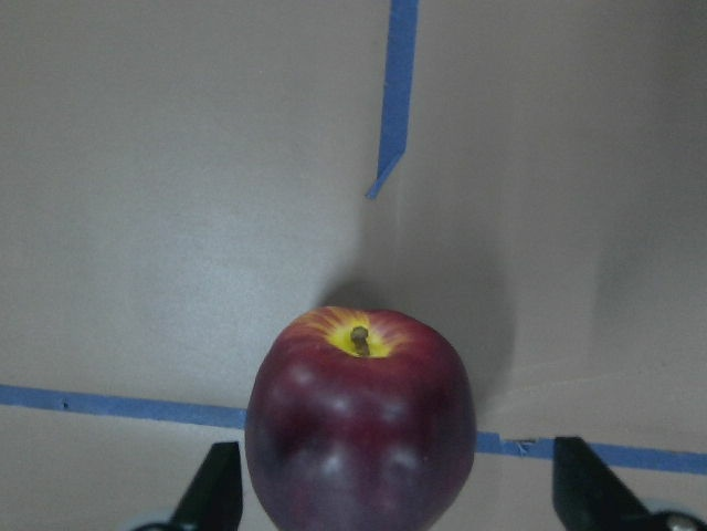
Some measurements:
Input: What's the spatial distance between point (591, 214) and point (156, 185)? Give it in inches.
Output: Approximately 6.6 inches
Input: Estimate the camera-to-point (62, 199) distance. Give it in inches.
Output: Approximately 8.2 inches
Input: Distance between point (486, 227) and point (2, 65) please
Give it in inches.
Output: Approximately 7.7 inches
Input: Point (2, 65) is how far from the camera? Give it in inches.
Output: Approximately 7.8 inches
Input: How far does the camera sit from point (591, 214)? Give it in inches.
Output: Approximately 7.5 inches
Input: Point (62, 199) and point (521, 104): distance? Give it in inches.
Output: Approximately 7.2 inches
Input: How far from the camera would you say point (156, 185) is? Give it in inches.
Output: Approximately 8.0 inches
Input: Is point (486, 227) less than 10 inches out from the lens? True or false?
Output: True
